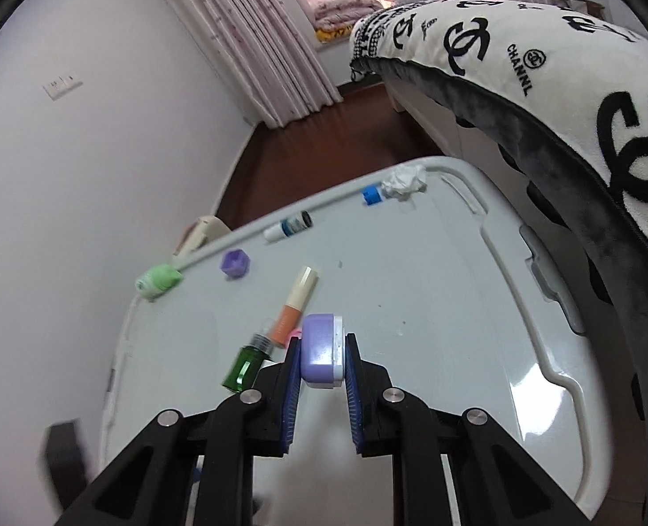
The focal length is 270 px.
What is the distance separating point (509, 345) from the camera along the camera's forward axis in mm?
165

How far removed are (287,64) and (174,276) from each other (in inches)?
67.89

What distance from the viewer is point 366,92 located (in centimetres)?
168.5

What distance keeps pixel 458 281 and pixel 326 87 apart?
190.1cm

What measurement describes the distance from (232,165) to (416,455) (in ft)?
5.298

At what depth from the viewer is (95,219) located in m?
0.590

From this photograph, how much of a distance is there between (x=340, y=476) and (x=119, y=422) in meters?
0.378

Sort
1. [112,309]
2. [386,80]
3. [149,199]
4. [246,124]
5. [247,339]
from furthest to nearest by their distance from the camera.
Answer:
[246,124]
[386,80]
[149,199]
[112,309]
[247,339]

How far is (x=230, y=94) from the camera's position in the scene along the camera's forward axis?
1.616 metres

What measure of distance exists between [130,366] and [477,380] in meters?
0.494

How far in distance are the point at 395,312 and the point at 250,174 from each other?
153.0 cm

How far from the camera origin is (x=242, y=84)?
155.5 cm

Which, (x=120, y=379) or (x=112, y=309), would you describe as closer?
(x=120, y=379)

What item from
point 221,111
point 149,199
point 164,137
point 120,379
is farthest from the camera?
point 221,111

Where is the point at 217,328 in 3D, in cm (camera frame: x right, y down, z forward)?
(-13.2, 8.0, 31.3)

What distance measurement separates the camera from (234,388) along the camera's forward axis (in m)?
0.230

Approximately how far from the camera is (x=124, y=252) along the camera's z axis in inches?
26.69

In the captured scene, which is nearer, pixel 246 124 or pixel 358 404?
pixel 358 404

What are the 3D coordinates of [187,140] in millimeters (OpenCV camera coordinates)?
(-651, -596, 1093)

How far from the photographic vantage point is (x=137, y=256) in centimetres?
72.6

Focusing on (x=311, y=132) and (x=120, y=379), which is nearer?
(x=120, y=379)

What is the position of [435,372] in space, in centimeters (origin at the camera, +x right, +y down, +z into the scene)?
(8.5, 8.2, 18.2)

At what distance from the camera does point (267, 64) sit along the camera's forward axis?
142.7 cm
